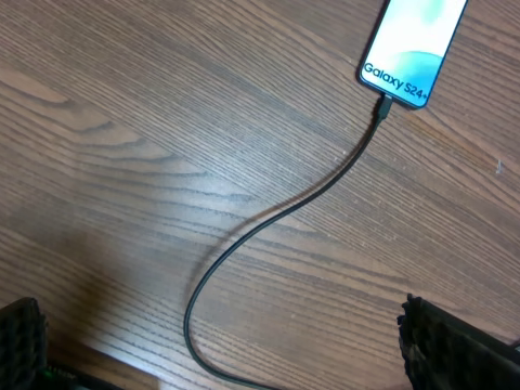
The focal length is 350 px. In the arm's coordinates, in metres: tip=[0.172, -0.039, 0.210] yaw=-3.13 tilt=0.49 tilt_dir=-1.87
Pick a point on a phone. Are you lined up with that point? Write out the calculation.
Phone: at (413, 37)
Spot straight below the gripper: (170, 235)
Offset right in the picture ≈ 0.228 m
Offset up in the picture ≈ 0.191 m
Picture right, in the arm's axes = (cos(yaw), sin(yaw)) = (cos(-3.13), sin(-3.13)) = (-1.000, -0.012)
Picture up, in the arm's axes = (-sin(yaw), cos(yaw)) = (0.012, -1.000)
Move = offset right × picture right + offset up × picture up = 0.228 × (-1.000, -0.012) + 0.191 × (0.012, -1.000) = (-0.226, -0.194) m
Goal = tip + move = (0.172, -0.039) + (-0.226, -0.194) = (-0.054, -0.233) m
Length of the move = √((-0.226)² + (-0.194)²) = 0.298 m
Lined up (within 0.02 m)? 0.298 ≥ 0.02, so no
